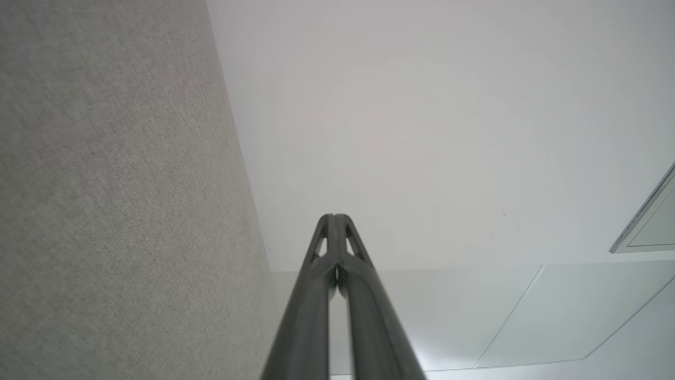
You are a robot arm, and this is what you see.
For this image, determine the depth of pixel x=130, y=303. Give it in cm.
Around 17.3 centimeters.
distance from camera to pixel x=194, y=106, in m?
It's roughly 0.263 meters from the lens.
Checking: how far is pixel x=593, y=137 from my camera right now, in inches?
20.2 inches from the camera.
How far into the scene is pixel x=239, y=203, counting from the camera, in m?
That's 0.370 meters.
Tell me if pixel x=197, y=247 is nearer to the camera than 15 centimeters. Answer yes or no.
no
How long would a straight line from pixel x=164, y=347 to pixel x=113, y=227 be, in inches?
Roughly 4.5 inches in a straight line.
